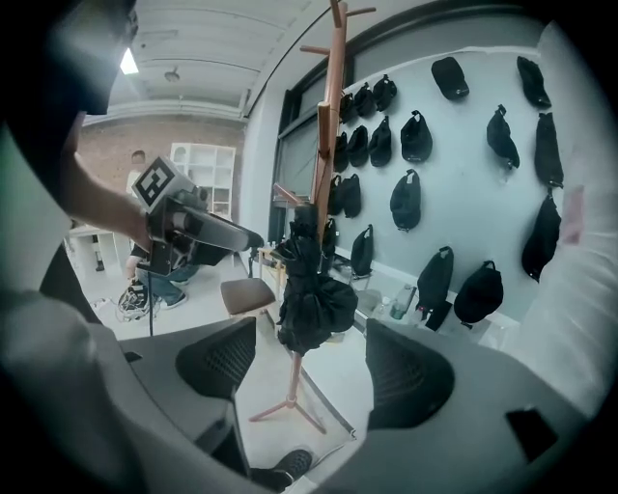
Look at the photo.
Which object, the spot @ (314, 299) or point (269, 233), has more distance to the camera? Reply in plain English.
Point (269, 233) lies farther out.

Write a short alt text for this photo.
Gripper view of a coat stand and a wall of black caps

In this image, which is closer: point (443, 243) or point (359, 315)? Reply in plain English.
Going with point (443, 243).

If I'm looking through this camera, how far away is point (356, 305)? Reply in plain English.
That's 28.7 centimeters.

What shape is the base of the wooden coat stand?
Three splayed legs

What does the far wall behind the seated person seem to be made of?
Brick

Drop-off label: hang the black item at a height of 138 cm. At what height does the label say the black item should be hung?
The label says it should be hung at 138 cm.

